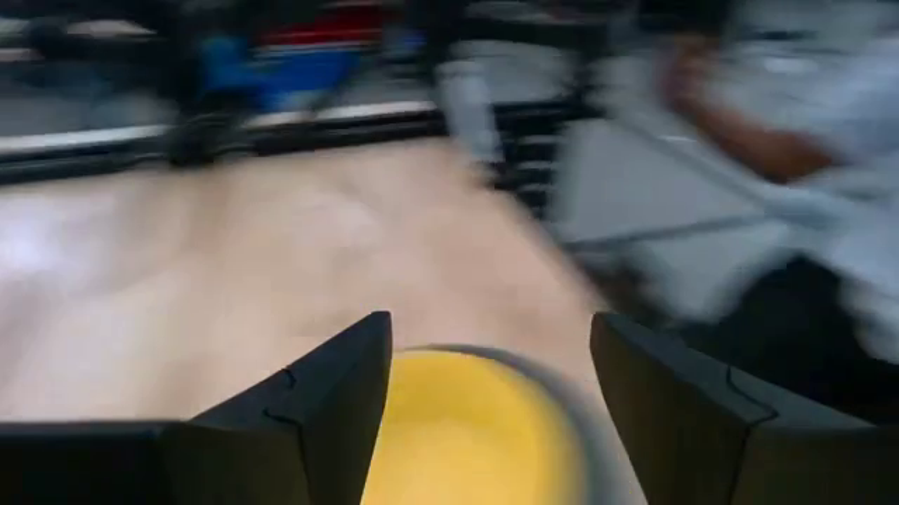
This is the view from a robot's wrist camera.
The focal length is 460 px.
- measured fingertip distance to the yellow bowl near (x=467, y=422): 171 millimetres
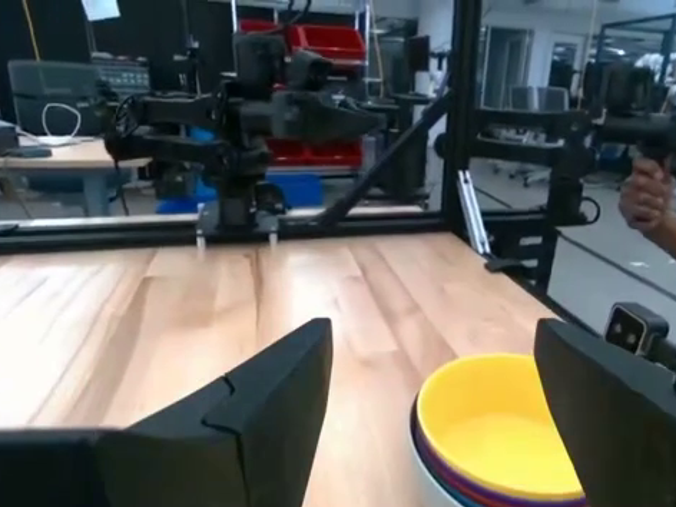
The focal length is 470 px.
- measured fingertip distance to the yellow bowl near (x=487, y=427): 224 millimetres
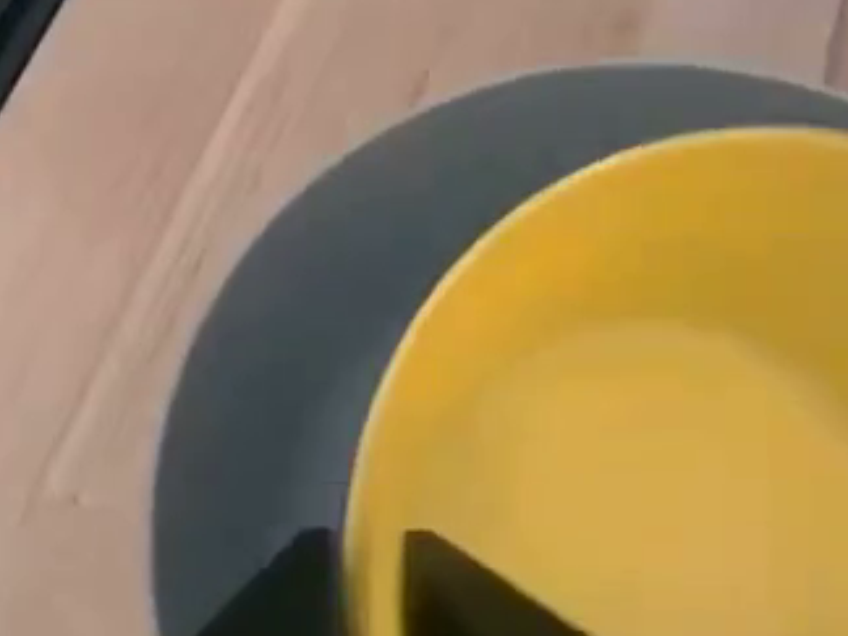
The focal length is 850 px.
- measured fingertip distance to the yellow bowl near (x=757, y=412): 79 millimetres
